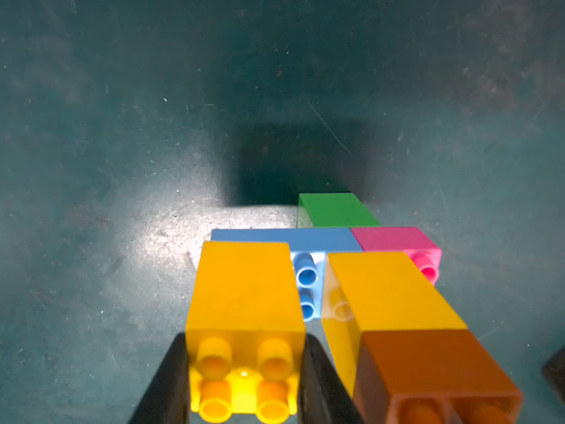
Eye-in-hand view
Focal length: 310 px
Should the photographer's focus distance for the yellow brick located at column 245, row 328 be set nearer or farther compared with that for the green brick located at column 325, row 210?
Nearer.

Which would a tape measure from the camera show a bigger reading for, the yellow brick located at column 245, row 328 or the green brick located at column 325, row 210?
The green brick.

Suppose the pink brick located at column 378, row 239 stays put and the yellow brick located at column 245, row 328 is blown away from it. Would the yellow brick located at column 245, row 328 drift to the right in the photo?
No.

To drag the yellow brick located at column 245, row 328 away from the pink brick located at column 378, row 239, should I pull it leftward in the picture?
Yes.

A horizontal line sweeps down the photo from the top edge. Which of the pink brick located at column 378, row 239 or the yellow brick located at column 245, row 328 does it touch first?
The pink brick.

